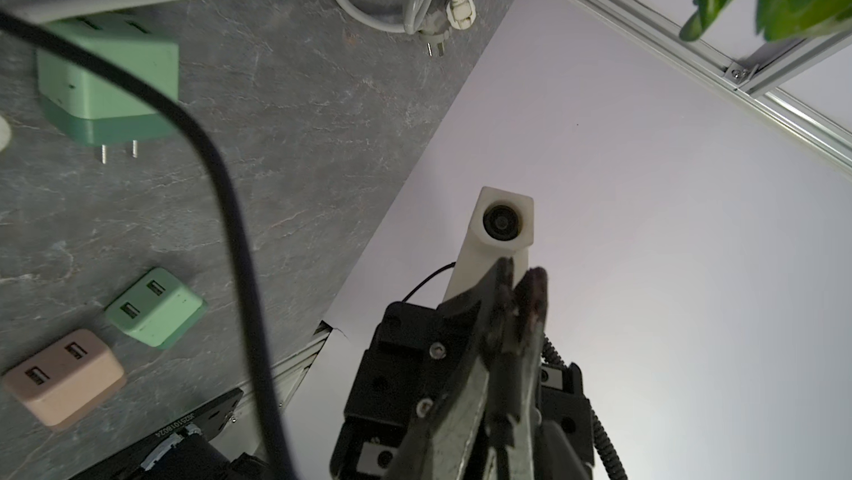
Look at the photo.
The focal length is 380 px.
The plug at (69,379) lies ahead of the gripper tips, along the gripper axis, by 9.6 cm.
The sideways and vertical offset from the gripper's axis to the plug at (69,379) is 23.6 cm to the left and 8.3 cm down.
